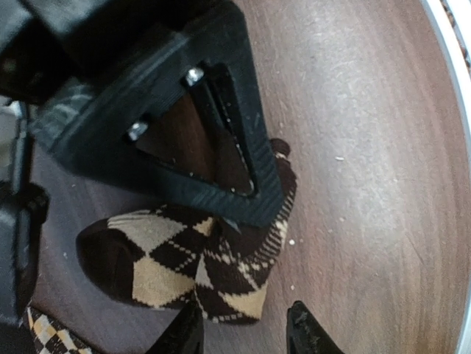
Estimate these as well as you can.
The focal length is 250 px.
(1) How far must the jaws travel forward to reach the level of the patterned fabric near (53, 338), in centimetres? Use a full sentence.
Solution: In the pointing direction, the distance still to close between the jaws and the patterned fabric near (53, 338) is 2.4 centimetres.
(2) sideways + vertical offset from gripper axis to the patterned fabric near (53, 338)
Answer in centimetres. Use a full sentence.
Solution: The in-plane displacement from the gripper axis to the patterned fabric near (53, 338) amounts to 19.4 centimetres to the left and 12.6 centimetres down.
